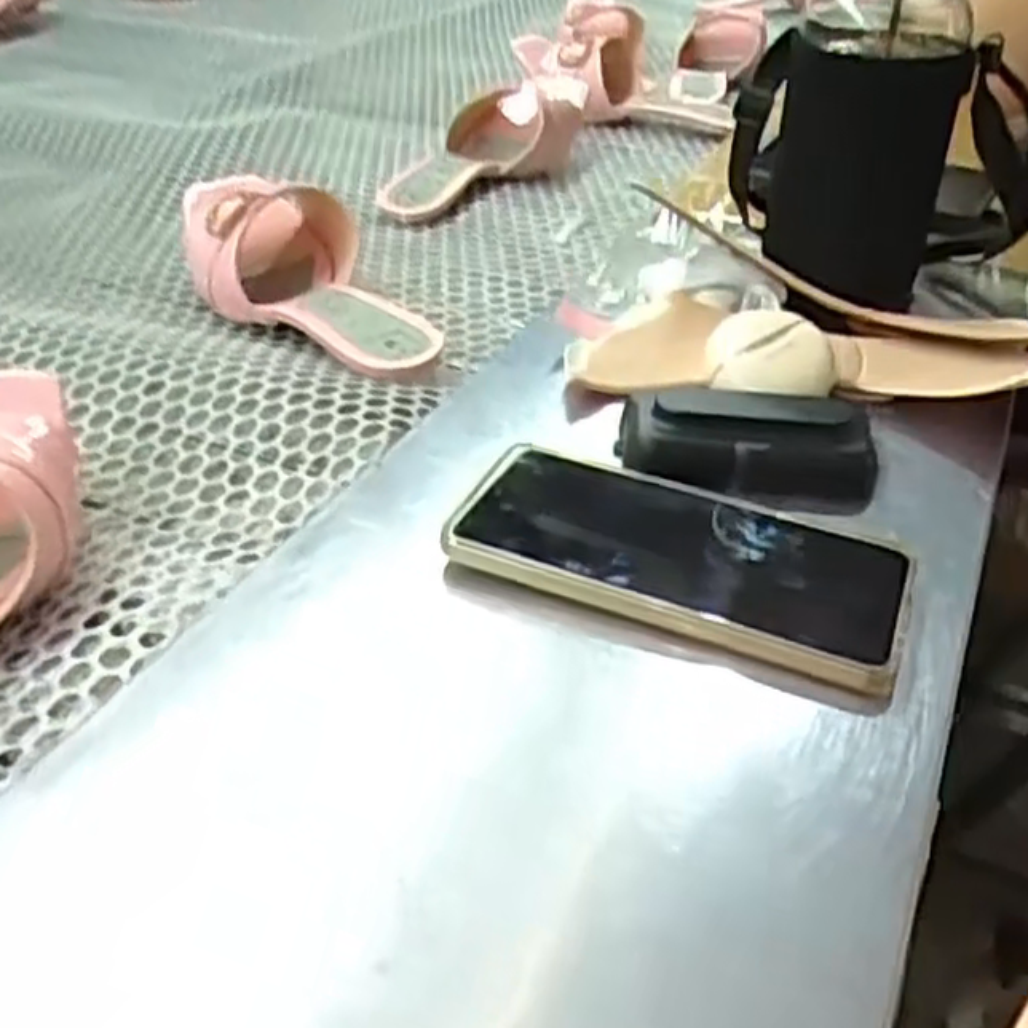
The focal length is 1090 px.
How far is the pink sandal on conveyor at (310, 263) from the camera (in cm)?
61.6
